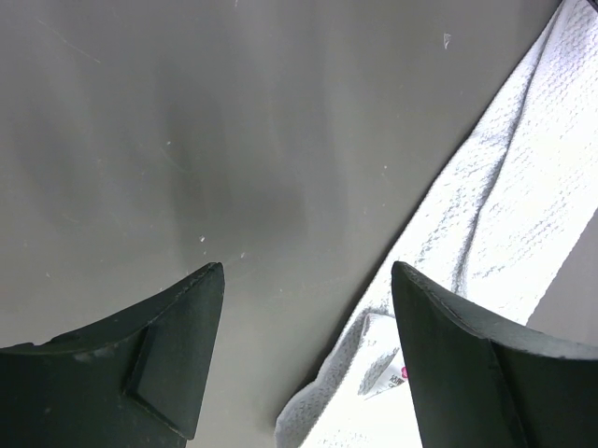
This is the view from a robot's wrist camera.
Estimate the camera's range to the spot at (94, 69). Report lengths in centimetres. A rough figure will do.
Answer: 13 centimetres
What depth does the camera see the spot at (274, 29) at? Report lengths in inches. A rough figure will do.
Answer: 6 inches
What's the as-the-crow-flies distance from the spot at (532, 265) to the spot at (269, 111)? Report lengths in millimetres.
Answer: 212 millimetres
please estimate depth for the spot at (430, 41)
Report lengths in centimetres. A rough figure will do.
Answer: 18 centimetres
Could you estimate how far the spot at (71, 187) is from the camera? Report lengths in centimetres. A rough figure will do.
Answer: 14 centimetres
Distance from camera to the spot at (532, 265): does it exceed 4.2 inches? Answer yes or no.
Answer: Yes
